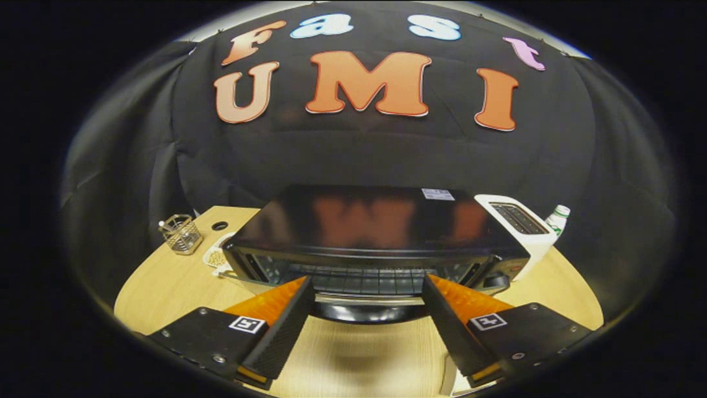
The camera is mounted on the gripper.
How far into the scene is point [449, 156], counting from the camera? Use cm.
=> The camera is 65.0 centimeters from point [449, 156].
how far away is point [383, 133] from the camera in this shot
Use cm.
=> Looks like 65.3 centimeters.
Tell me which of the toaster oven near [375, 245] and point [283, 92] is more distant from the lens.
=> I'd go with point [283, 92].
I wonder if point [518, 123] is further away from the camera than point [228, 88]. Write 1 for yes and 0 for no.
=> 0
